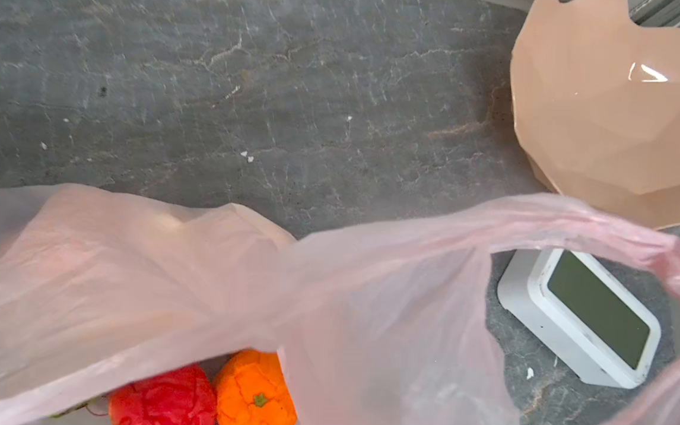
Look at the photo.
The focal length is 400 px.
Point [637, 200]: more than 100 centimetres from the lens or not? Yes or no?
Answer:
No
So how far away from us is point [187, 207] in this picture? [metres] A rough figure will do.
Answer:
Around 0.33 metres.
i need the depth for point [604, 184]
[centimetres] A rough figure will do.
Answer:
47 centimetres, roughly.
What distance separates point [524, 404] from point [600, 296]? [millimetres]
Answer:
About 116 millimetres.
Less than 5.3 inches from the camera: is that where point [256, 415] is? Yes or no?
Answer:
No
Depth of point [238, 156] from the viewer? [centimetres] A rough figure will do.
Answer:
Roughly 36 centimetres from the viewpoint.
